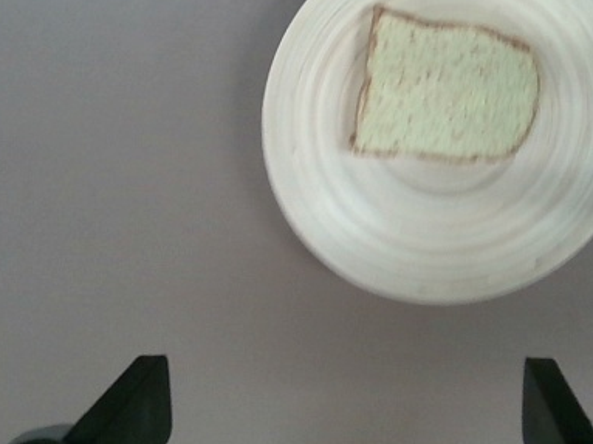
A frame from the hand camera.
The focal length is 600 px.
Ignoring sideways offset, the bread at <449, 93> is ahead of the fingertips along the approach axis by 12.8in.
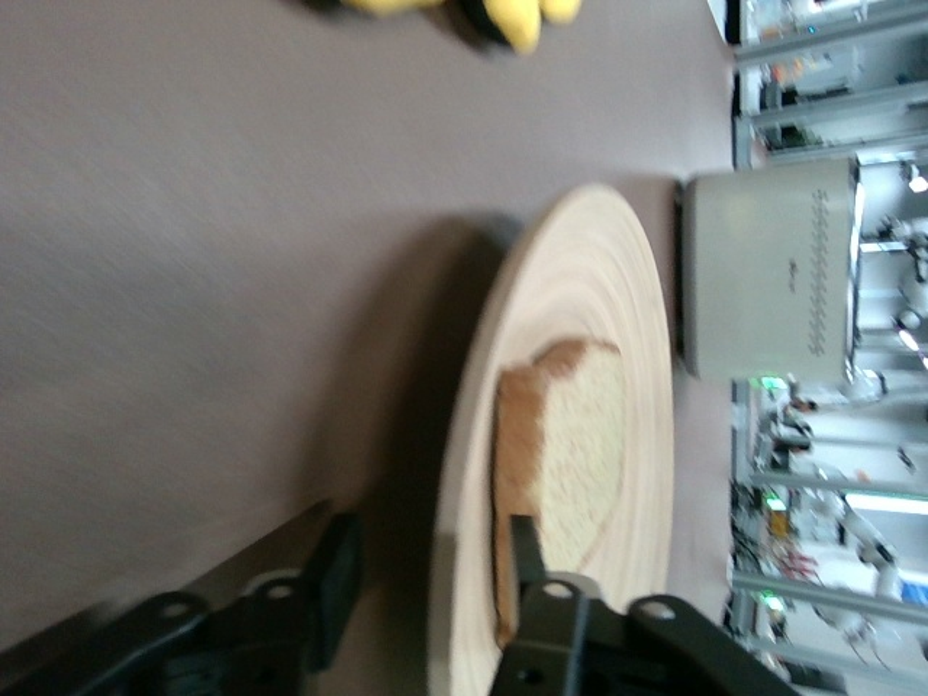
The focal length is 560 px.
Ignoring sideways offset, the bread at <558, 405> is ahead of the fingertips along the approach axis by 2.6in.
